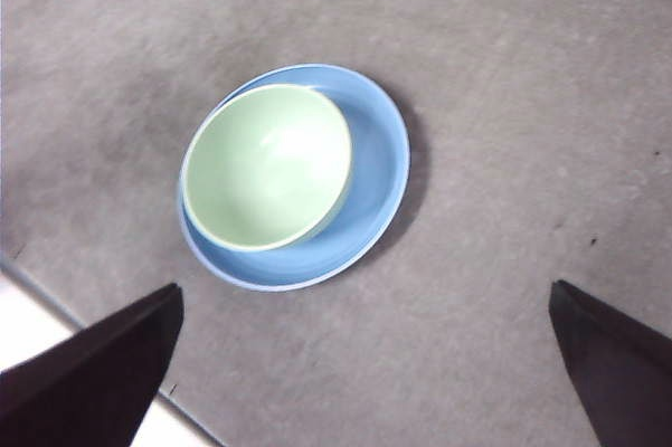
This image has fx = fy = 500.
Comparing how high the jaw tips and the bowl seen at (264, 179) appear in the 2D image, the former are lower.
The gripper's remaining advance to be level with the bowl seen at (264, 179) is 29.5 centimetres.
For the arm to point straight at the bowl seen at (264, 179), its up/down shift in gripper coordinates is 8.5 centimetres down.
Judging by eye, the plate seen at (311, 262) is 39.5 centimetres from the camera.
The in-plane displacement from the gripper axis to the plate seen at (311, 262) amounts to 4.4 centimetres left and 13.3 centimetres down.
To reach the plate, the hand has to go left.
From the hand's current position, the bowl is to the left.
